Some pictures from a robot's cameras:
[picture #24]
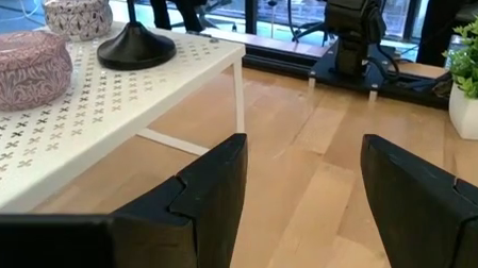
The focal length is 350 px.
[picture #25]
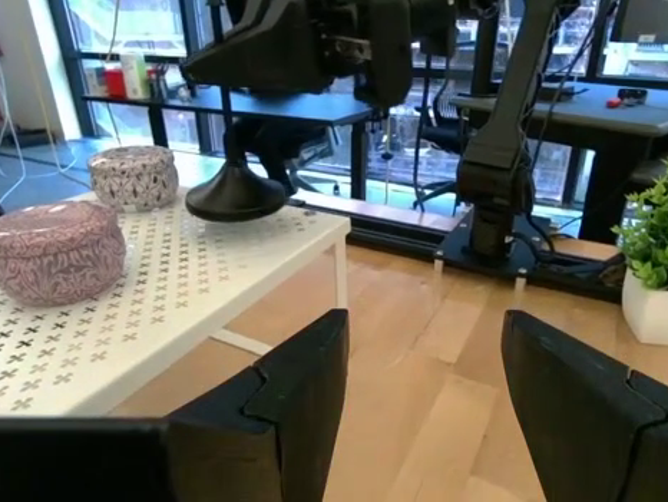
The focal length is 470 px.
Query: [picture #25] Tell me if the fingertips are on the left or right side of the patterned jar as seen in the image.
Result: Right
